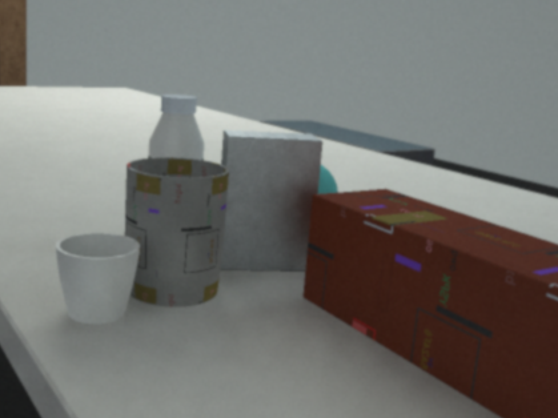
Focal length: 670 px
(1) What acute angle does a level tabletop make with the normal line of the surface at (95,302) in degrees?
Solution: 13°
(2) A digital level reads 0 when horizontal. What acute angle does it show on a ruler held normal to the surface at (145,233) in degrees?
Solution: 1°
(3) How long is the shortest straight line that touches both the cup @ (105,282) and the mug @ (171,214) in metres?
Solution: 0.005 m
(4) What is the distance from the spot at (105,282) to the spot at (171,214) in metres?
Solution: 0.061 m
